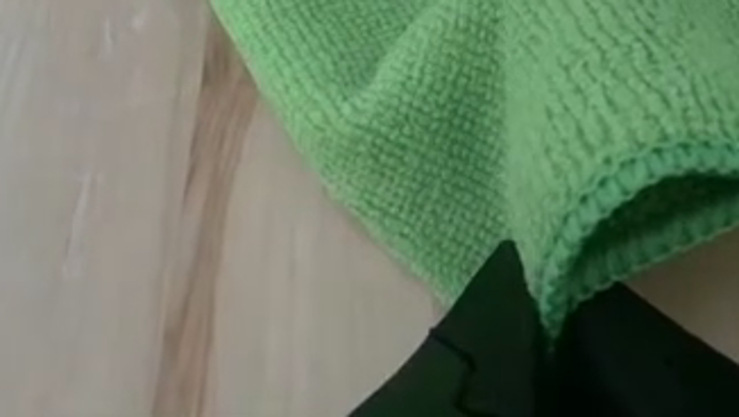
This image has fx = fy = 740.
| the spot at pixel (572, 1) distance to camera | 9.7 cm. |
| spatial distance the spot at pixel (488, 39) to the spot at pixel (87, 66) | 9.5 cm. |
| depth of the spot at pixel (488, 39) | 10.5 cm. |
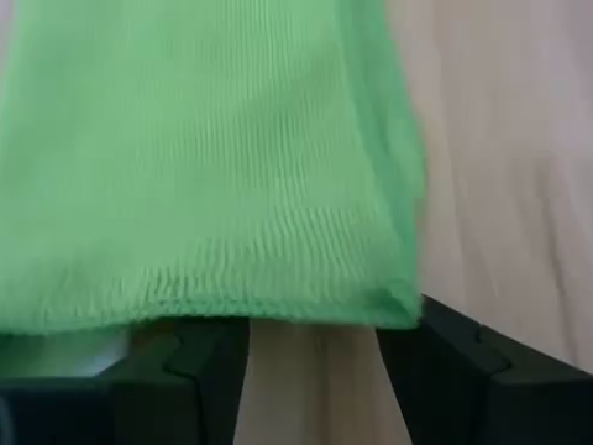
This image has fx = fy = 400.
| the spot at pixel (467, 40) distance to camera | 15.5 cm. |
| spatial distance the spot at pixel (472, 340) to the spot at pixel (412, 245) | 5.3 cm. |
| depth of the spot at pixel (211, 366) | 6.5 cm. |
